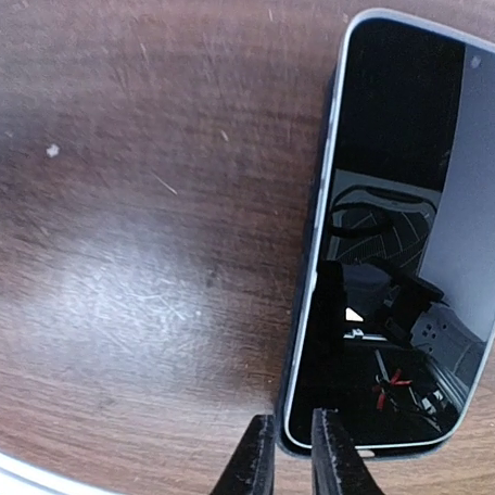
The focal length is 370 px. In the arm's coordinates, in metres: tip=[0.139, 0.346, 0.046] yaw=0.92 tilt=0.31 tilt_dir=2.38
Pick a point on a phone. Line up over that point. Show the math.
Phone: at (419, 193)
Where the gripper would land: (289, 380)
Offset right in the image: about 0.045 m
Offset up in the image: about 0.063 m
Image right, in the arm's axes = (cos(yaw), sin(yaw)) = (cos(0.92), sin(0.92)) = (0.606, 0.796)
Image up, in the arm's axes = (-sin(yaw), cos(yaw)) = (-0.796, 0.606)
Move = offset right * image right + offset up * image up = 0.045 * (0.606, 0.796) + 0.063 * (-0.796, 0.606) = (-0.023, 0.074) m
Goal = tip + move = (0.139, 0.346) + (-0.023, 0.074) = (0.116, 0.420) m
Distance to move = sqrt((-0.023)^2 + 0.074^2) = 0.077 m
Lined up already (within 0.02 m)? 0.077 >= 0.02, so no
